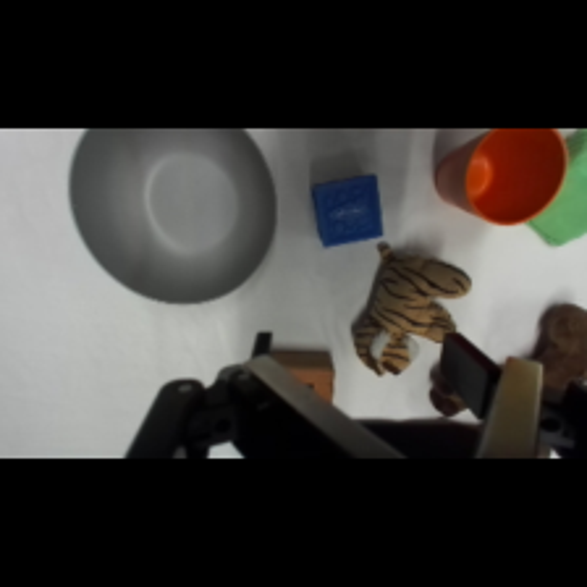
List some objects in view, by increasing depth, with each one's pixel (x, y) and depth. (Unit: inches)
- blue block: [344, 210]; 11.4 in
- orange cup: [504, 176]; 12.3 in
- striped tiger plush toy: [404, 305]; 12.4 in
- gray bowl: [176, 216]; 13.2 in
- brown wooden block: [315, 368]; 13.7 in
- brown plush toy: [562, 349]; 14.2 in

